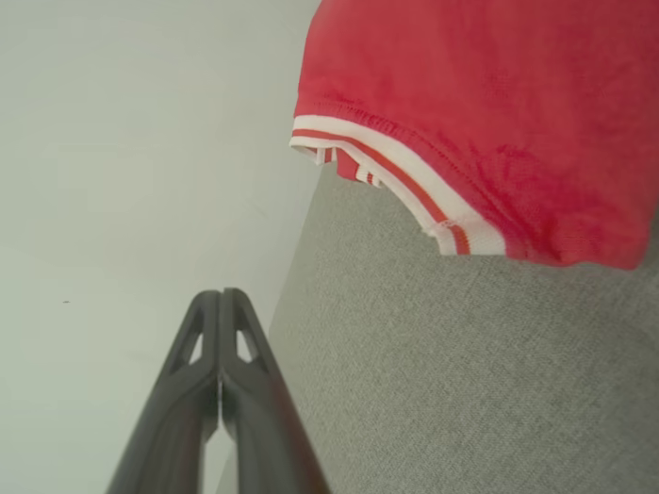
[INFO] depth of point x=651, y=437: 14 centimeters.
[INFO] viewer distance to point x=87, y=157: 52 centimeters.
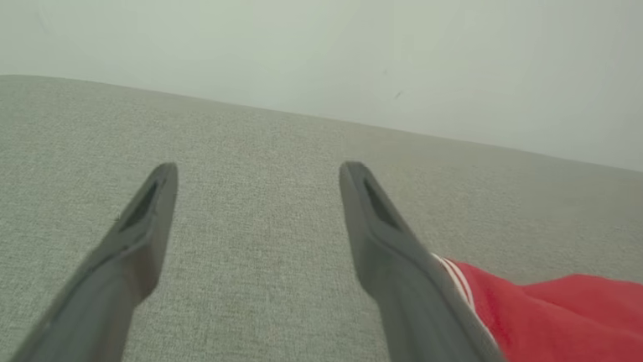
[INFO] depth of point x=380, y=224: 9 centimeters.
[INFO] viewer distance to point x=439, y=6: 63 centimeters.
